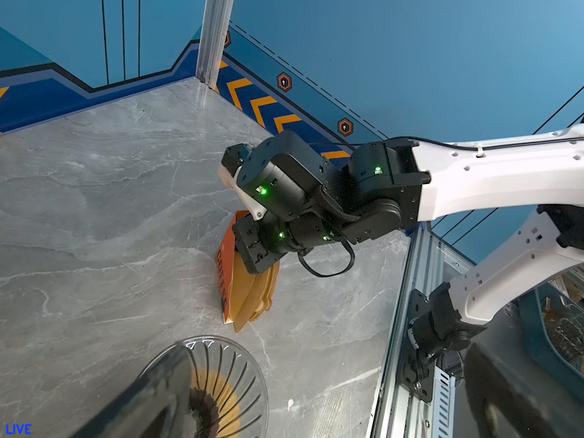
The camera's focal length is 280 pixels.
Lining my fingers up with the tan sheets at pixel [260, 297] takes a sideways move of 97 mm left.
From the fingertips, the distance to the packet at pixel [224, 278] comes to 380 mm.
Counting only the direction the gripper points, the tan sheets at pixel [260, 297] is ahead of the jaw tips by 255 mm.
